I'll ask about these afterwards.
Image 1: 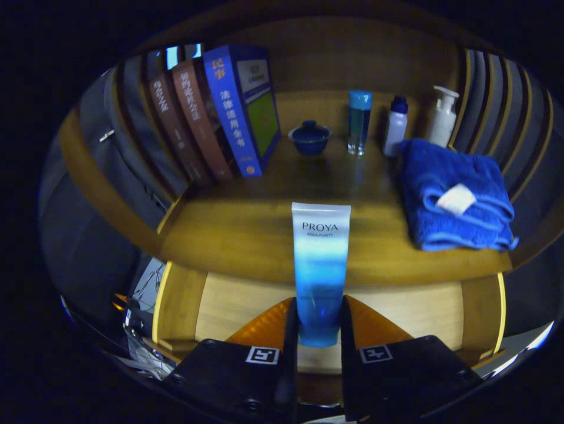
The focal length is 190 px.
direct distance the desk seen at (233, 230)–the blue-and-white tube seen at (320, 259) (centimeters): 17.3
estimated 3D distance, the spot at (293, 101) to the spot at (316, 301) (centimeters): 40.0
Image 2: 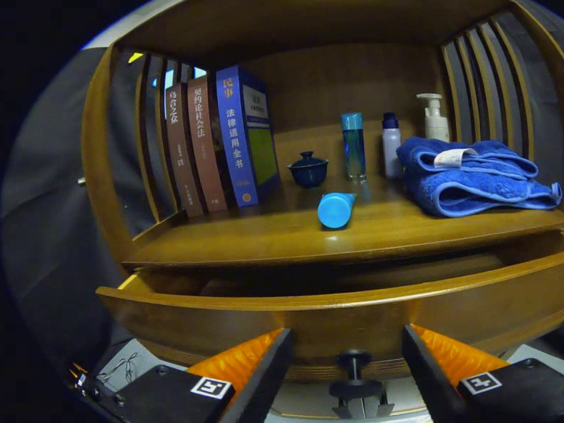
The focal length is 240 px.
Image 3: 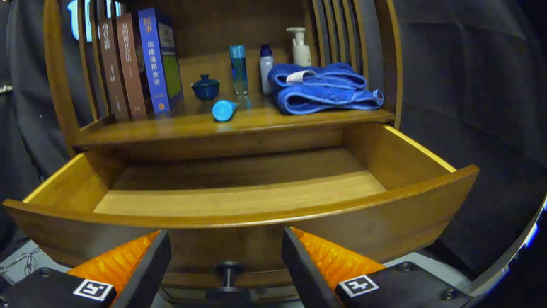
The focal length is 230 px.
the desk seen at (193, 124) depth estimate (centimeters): 34.4
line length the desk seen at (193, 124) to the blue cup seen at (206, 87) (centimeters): 18.6
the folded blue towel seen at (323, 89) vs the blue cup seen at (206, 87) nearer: folded blue towel
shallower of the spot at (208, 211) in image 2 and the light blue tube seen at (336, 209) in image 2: light blue tube seen at (336, 209) in image 2
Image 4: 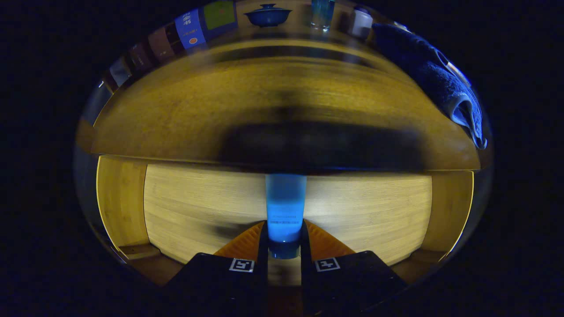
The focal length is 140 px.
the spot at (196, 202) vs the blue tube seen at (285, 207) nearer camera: blue tube seen at (285, 207)
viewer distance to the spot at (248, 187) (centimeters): 14.9
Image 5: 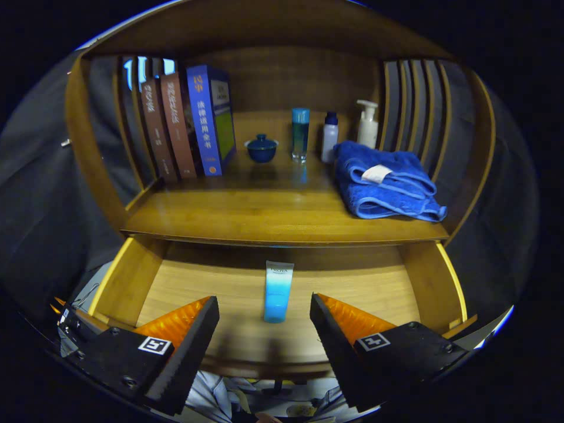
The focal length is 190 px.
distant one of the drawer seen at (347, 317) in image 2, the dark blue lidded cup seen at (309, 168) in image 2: dark blue lidded cup
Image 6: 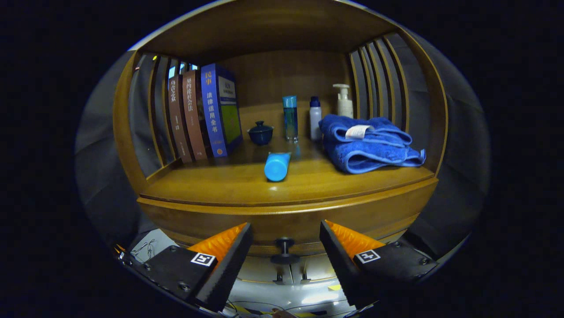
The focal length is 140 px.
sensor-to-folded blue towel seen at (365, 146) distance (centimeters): 18.0
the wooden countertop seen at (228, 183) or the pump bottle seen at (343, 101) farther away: pump bottle
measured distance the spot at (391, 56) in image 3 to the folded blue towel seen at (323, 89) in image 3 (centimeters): 13.0
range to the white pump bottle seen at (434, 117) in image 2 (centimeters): 32.1
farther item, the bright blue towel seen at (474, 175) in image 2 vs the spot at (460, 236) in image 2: bright blue towel seen at (474, 175) in image 2
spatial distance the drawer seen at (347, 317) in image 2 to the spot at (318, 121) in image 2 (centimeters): 45.1
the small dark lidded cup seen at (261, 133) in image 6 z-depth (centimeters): 34.7
